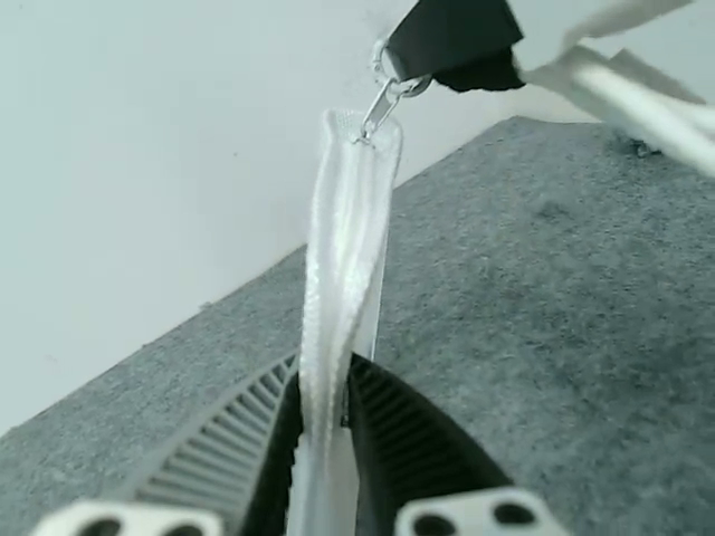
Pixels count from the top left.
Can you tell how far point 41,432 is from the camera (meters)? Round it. Its depth is about 0.48 meters.
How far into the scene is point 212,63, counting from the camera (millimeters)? The depth is 486 millimeters.
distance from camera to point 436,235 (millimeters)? Roughly 462 millimeters from the viewpoint.
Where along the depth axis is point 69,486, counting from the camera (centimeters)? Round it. It's about 40 centimeters away.
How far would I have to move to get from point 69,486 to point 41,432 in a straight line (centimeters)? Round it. roughly 10 centimeters
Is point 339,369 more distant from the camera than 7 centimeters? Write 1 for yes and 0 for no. 1
